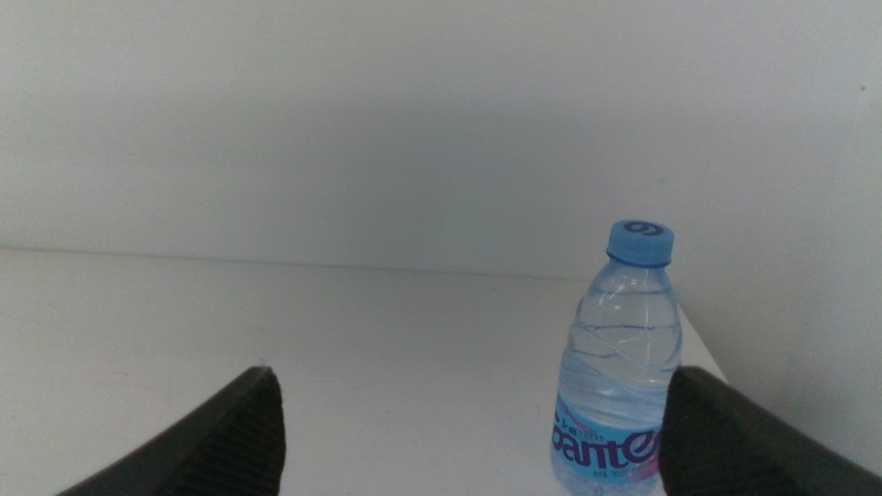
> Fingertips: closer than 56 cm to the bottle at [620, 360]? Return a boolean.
true
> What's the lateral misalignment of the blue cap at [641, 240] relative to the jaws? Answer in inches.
3.6 right
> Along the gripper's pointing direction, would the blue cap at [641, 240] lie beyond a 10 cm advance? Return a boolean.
true
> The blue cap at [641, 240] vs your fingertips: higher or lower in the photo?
higher
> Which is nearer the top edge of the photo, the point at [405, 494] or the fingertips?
the fingertips
